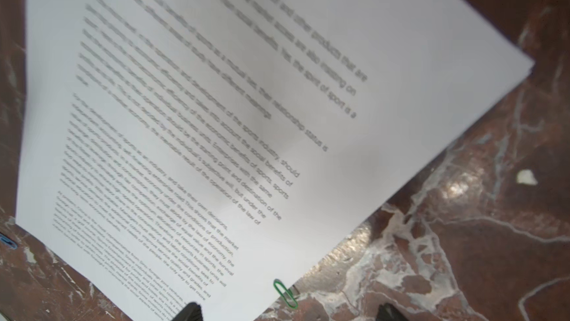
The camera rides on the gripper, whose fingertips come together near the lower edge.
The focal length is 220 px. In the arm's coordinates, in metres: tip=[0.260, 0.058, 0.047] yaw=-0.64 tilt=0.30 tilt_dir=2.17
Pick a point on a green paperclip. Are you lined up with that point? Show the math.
Green paperclip: at (289, 298)
Spot straight below the gripper: (308, 253)
Error right in the picture ≈ -0.012 m
Error up in the picture ≈ -0.036 m
Picture right, in the arm's axes = (cos(yaw), sin(yaw)) = (cos(-0.64), sin(-0.64)) = (0.802, -0.597)
Picture up, in the arm's axes = (-sin(yaw), cos(yaw)) = (0.597, 0.802)
Move = error right · picture right + error up · picture up = -0.012 · (0.802, -0.597) + (-0.036) · (0.597, 0.802) = (-0.031, -0.022) m
Target = tip + move = (0.260, 0.058) + (-0.031, -0.022) = (0.229, 0.036) m
Distance to move = √((-0.031)² + (-0.022)²) = 0.038 m
Lined up (within 0.02 m)? 0.038 ≥ 0.02, so no
